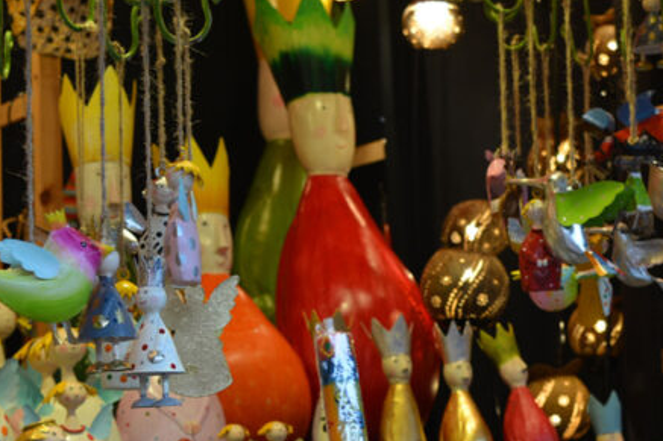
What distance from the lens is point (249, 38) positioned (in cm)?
432

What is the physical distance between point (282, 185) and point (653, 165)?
82.4 inches

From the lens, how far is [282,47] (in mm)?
3693

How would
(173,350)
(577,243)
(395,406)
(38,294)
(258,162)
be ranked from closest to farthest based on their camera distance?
(38,294) → (173,350) → (577,243) → (395,406) → (258,162)

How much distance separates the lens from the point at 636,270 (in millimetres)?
1846

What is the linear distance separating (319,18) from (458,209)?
0.73m

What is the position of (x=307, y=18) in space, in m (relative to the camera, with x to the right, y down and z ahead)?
(-0.06, -0.51, 3.64)

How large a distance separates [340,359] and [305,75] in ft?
3.10

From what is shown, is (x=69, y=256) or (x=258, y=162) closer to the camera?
(x=69, y=256)

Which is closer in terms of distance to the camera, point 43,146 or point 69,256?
point 69,256

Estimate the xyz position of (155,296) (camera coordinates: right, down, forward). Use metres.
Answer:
(-0.18, 0.08, 1.43)

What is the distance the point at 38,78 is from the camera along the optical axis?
140 inches

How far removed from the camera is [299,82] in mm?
3716

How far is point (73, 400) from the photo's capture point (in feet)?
8.56

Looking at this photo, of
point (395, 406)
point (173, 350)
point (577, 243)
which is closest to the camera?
point (173, 350)

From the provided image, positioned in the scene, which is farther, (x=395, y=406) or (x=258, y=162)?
(x=258, y=162)

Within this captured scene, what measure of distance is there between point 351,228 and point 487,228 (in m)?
0.73

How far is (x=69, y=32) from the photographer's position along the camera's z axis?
9.22 ft

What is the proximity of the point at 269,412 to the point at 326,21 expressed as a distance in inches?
40.2

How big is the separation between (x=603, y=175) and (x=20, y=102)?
1593mm

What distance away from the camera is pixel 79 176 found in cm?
240

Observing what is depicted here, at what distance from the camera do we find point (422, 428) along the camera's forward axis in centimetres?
341

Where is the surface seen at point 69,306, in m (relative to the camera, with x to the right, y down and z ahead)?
(-0.23, 0.07, 1.22)
